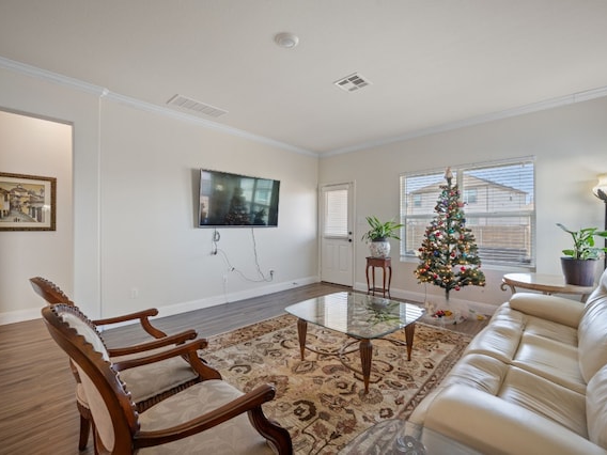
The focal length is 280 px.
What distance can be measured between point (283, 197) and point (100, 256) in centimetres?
294

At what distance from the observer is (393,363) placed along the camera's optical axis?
2.44 meters

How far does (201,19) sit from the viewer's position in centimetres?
213

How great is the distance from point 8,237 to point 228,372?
363cm

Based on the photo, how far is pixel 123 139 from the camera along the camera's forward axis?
3550 mm

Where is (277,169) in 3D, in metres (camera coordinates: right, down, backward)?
(-0.47, -1.08, -5.21)

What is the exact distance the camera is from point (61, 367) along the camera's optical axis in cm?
252

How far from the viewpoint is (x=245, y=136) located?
4690mm

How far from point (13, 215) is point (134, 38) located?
310 cm

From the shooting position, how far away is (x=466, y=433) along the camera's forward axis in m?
0.89

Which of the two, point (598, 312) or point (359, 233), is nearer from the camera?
point (598, 312)

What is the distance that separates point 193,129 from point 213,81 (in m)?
1.25

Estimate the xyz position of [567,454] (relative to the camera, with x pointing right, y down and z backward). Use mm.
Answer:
(721, 618, -735)

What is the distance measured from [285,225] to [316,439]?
157 inches

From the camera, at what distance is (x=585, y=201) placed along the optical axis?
10.3 ft

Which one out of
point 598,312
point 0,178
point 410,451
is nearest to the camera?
point 410,451

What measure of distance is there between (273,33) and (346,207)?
369cm

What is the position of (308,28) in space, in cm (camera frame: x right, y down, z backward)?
(4, -155, -218)

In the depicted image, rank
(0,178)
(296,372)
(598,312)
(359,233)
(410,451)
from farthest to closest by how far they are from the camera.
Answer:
(359,233) → (0,178) → (296,372) → (598,312) → (410,451)

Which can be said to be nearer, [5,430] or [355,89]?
[5,430]

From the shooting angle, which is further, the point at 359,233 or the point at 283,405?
the point at 359,233

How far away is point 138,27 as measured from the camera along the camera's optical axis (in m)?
2.23

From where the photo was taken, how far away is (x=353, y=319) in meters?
2.35
